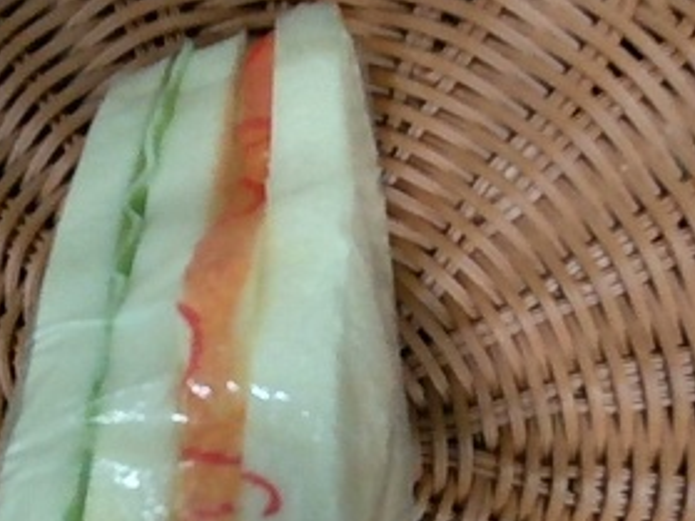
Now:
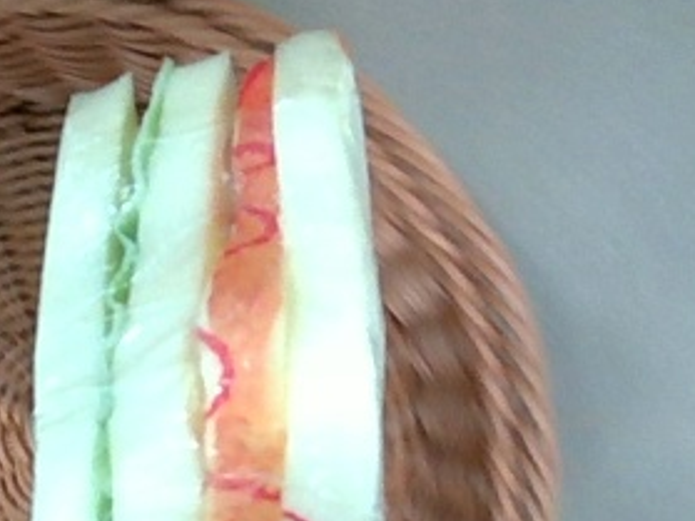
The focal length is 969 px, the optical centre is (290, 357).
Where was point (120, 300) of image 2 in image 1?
moved
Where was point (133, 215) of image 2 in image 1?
moved
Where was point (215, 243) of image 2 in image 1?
moved
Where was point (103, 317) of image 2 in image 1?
moved
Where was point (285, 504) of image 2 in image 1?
moved
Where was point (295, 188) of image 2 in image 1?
moved
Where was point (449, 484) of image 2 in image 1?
out of view
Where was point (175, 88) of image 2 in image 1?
moved
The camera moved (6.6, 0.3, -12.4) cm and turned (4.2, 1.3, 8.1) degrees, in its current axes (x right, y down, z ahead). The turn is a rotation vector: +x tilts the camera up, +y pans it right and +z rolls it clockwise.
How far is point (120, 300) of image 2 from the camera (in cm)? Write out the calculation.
In image 1: it moved, so can't triangulate
Depth ~ 14.4 cm
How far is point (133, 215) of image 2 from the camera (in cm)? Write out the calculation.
In image 1: it moved, so can't triangulate
Depth ~ 15.1 cm
